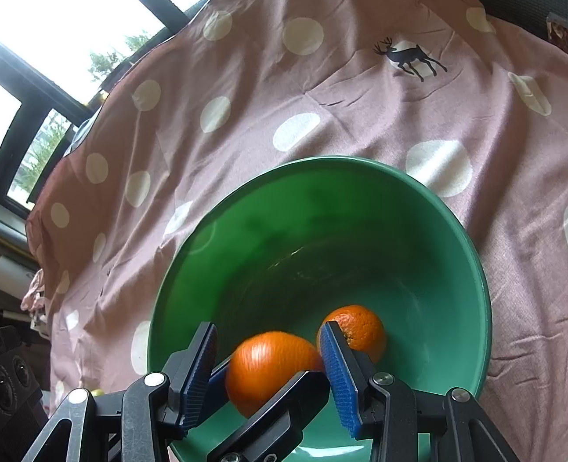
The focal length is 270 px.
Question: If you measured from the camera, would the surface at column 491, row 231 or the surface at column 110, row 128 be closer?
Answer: The surface at column 491, row 231.

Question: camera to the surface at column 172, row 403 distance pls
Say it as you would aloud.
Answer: Sixty-five millimetres.

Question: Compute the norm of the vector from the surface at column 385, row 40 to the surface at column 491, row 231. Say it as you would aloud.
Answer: Three hundred sixteen millimetres.

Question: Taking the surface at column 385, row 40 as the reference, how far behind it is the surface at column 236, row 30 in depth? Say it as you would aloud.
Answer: Eighty-four millimetres.

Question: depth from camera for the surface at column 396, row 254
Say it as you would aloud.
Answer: One hundred seventy-three millimetres.

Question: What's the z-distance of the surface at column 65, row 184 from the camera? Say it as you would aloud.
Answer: Four hundred ninety-seven millimetres.

